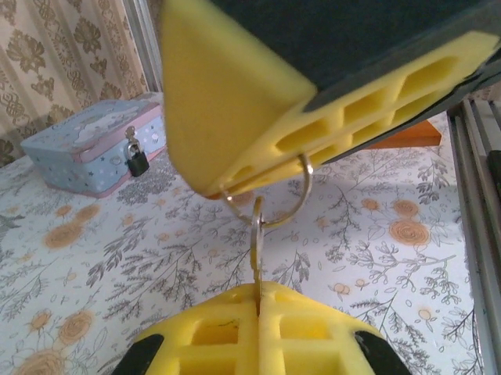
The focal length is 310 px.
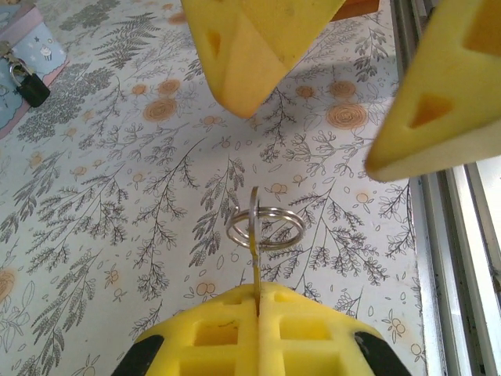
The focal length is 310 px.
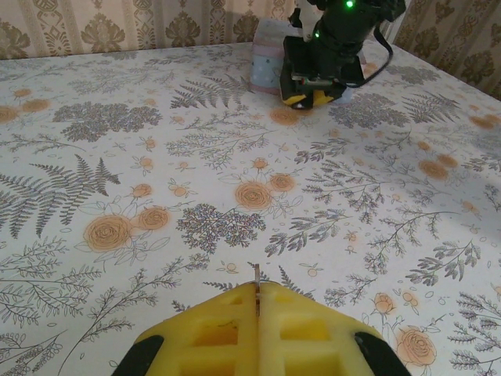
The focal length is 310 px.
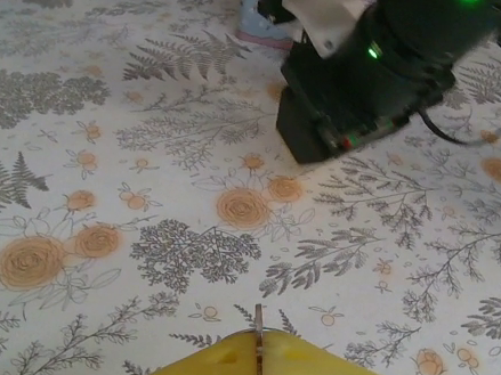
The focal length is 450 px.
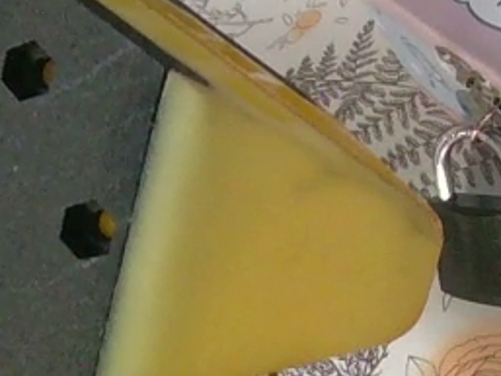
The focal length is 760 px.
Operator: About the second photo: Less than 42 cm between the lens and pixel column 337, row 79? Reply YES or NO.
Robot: YES.
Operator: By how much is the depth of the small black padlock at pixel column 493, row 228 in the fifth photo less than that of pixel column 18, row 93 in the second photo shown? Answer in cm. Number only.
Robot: 17.2
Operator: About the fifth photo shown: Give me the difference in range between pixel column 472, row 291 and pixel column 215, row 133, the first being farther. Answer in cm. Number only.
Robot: 13.3
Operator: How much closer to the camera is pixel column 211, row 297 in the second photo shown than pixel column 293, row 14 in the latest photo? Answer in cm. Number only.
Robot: 13.6
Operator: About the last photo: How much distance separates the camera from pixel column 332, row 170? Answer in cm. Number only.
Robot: 8.3
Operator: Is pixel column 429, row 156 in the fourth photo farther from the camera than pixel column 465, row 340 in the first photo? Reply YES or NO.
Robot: YES.
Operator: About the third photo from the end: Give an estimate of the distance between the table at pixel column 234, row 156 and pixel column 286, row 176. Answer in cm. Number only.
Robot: 6.7
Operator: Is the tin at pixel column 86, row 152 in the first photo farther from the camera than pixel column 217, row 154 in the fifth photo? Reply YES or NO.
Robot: YES.
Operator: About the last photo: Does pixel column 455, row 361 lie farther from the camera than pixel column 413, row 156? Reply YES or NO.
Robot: NO.
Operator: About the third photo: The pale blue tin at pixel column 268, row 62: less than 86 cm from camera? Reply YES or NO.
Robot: YES.
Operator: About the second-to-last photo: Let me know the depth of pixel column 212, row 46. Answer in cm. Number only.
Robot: 50.6
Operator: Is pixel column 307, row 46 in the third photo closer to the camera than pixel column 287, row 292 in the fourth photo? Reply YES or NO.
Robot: NO.
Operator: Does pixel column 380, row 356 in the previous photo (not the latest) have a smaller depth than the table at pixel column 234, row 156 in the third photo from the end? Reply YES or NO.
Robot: YES.
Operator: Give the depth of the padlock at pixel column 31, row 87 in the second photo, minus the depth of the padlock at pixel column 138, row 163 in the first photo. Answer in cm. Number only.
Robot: -8.8
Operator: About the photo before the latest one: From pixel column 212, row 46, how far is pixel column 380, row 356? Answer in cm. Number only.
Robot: 37.7
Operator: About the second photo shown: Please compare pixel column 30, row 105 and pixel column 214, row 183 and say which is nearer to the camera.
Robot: pixel column 214, row 183
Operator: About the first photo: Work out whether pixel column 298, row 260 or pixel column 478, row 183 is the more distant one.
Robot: pixel column 478, row 183
